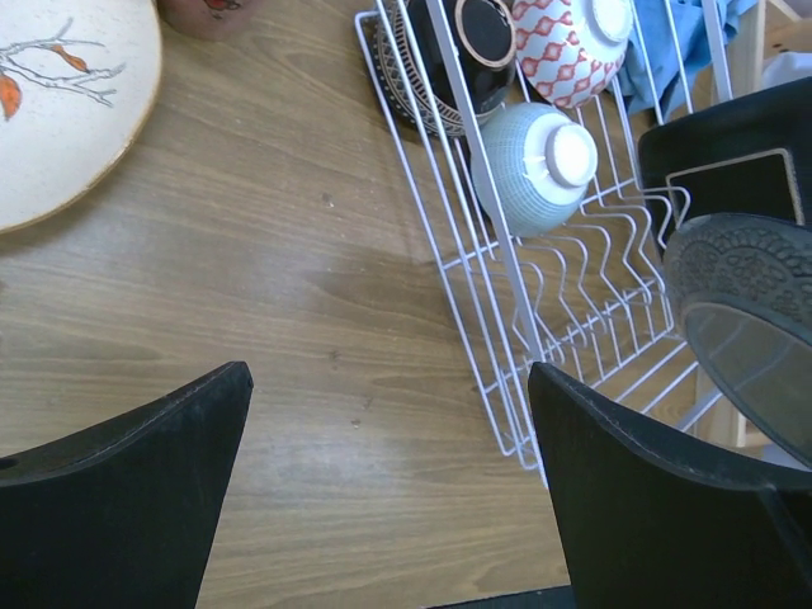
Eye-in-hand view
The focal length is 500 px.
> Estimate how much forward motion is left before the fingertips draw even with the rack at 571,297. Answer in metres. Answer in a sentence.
Moving straight along its axis, the tool tip reaches the level of the rack after 0.247 meters.
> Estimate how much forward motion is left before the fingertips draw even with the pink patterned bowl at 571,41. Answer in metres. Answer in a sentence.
Moving straight along its axis, the tool tip reaches the level of the pink patterned bowl after 0.342 meters.
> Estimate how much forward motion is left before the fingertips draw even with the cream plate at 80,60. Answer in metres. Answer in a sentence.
Moving straight along its axis, the tool tip reaches the level of the cream plate at 80,60 after 0.177 meters.
